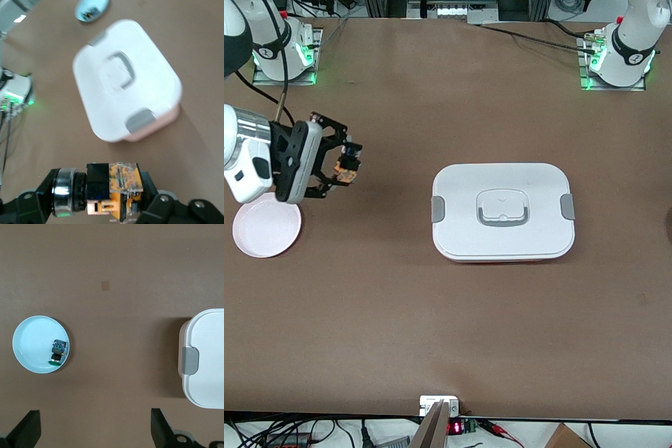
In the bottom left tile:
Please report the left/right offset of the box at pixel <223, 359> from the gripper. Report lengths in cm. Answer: 27 centimeters to the right
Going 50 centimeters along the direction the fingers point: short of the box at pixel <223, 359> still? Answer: no
